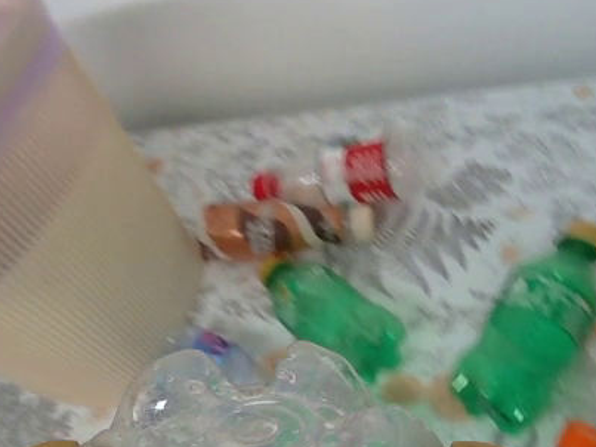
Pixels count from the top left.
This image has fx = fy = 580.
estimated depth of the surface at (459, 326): 46.1 centimeters
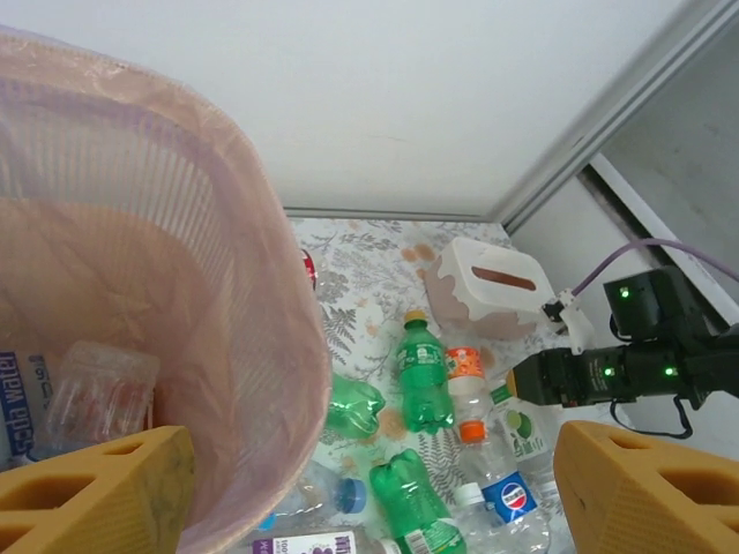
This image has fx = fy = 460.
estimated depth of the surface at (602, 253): 93.2 centimeters
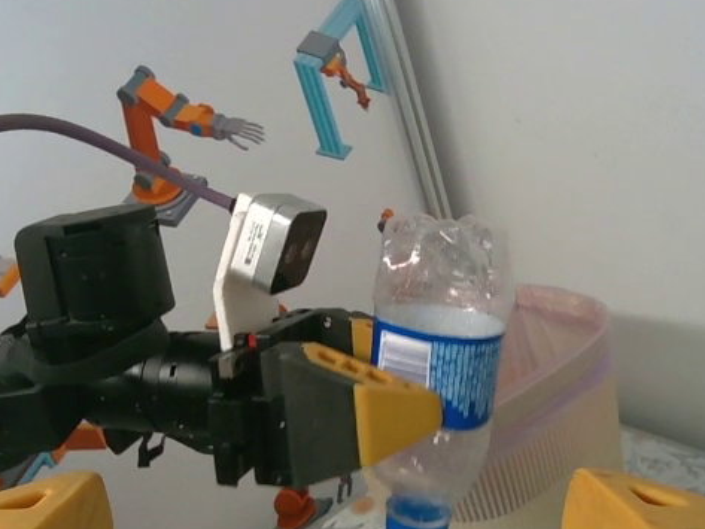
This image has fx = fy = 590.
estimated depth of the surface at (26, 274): 28.2 centimeters
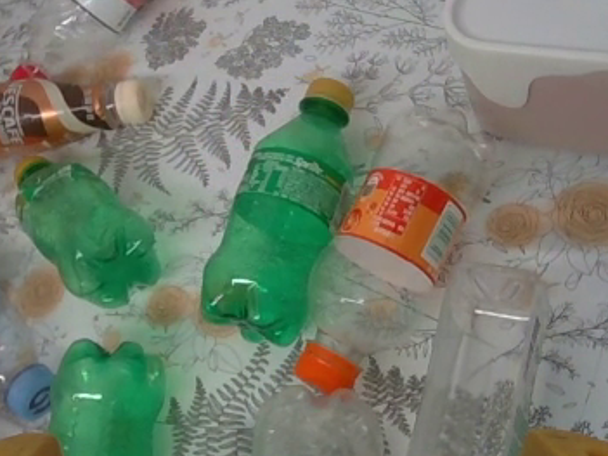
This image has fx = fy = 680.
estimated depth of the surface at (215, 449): 37.8 centimeters
